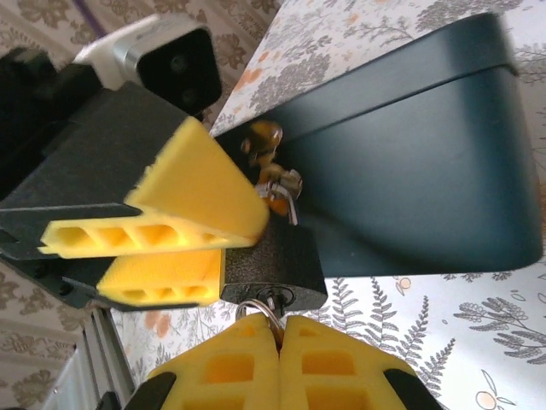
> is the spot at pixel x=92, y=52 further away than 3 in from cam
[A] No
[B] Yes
[B] Yes
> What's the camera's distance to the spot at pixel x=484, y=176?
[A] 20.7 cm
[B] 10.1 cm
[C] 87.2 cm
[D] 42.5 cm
[B] 10.1 cm
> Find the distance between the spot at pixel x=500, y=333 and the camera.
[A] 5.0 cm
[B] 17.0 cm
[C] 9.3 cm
[B] 17.0 cm
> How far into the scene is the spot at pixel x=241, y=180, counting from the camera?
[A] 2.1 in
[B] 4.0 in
[B] 4.0 in
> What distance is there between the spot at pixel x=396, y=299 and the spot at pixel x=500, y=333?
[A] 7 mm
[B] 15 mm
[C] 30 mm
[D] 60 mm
[D] 60 mm
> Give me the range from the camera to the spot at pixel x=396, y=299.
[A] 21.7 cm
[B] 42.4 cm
[A] 21.7 cm
